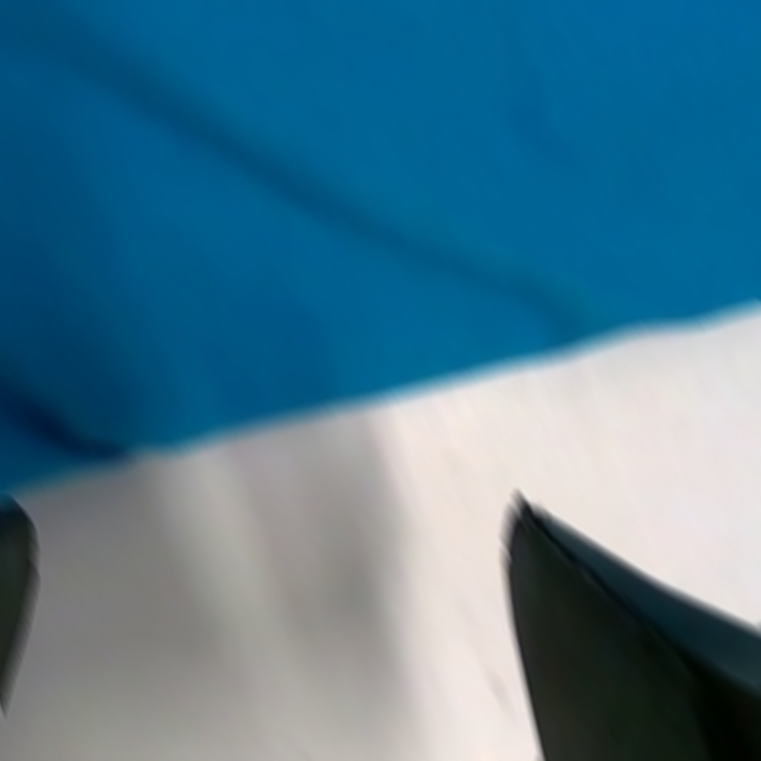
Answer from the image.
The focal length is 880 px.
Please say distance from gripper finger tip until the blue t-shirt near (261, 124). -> 8.0cm.
